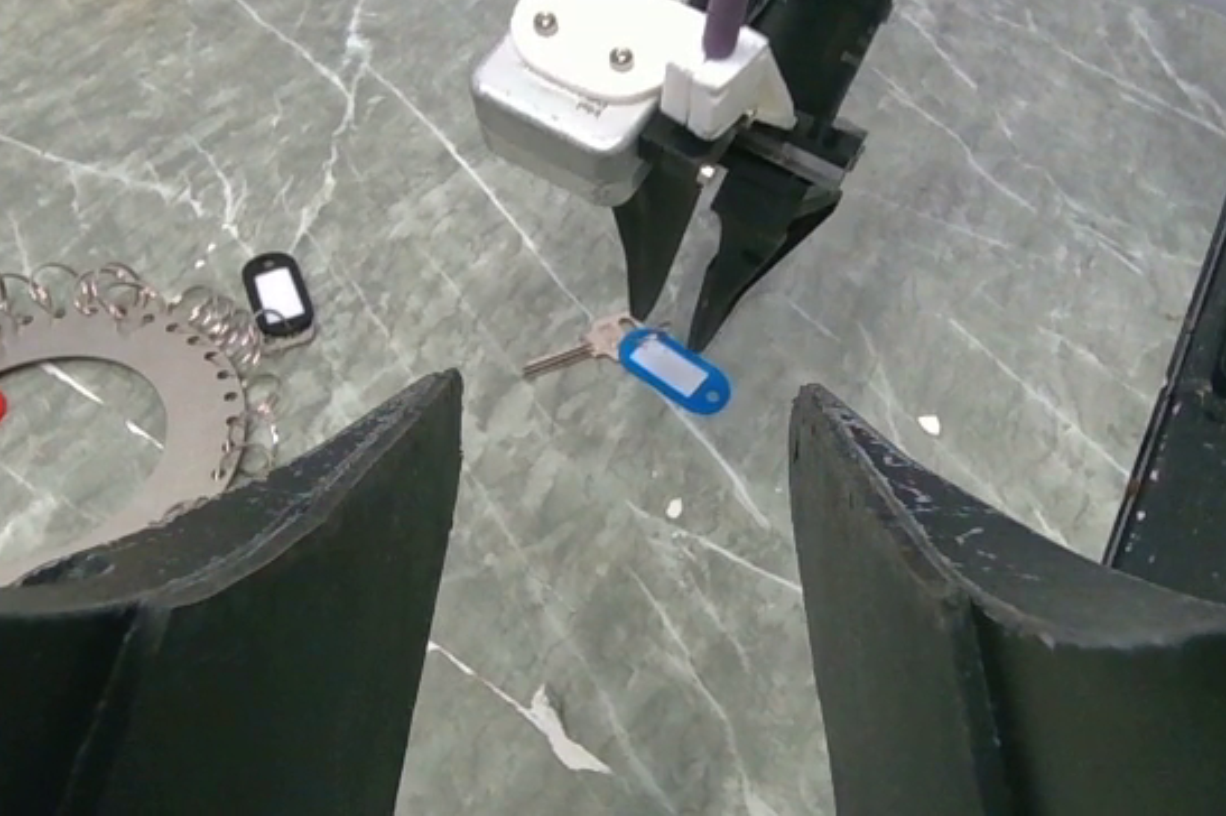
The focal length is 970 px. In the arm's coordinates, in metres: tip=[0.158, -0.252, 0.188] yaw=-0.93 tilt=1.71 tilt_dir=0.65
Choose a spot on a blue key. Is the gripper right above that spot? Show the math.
Blue key: pixel (655, 357)
Going straight down, the gripper lands at: (597, 806)
Error right in the picture ~ 0.011 m
Error up in the picture ~ 0.140 m
Picture right, in the arm's axes = (cos(yaw), sin(yaw)) = (cos(-0.93), sin(-0.93)) = (0.598, -0.802)
Picture up, in the arm's axes = (-sin(yaw), cos(yaw)) = (0.802, 0.598)
Move = error right * picture right + error up * picture up = 0.011 * (0.598, -0.802) + 0.140 * (0.802, 0.598) = (0.119, 0.075) m
Target = tip + move = (0.158, -0.252) + (0.119, 0.075) = (0.277, -0.177) m
Distance to move = sqrt(0.119**2 + 0.075**2) = 0.141 m
Lined up (within 0.02 m)? 0.141 >= 0.02, so no
